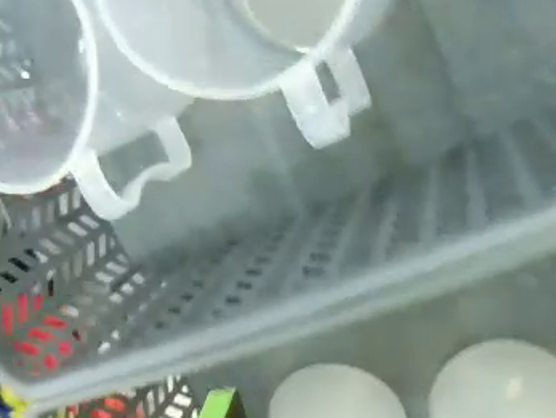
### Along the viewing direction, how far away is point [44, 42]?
Approximately 26.8 centimetres.

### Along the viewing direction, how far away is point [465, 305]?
Approximately 29.8 centimetres.

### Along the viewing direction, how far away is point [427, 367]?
Approximately 31.5 centimetres.

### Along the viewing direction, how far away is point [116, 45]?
Approximately 20.2 centimetres.

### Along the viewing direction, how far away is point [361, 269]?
Approximately 18.4 centimetres.

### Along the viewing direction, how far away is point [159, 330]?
Approximately 22.5 centimetres.

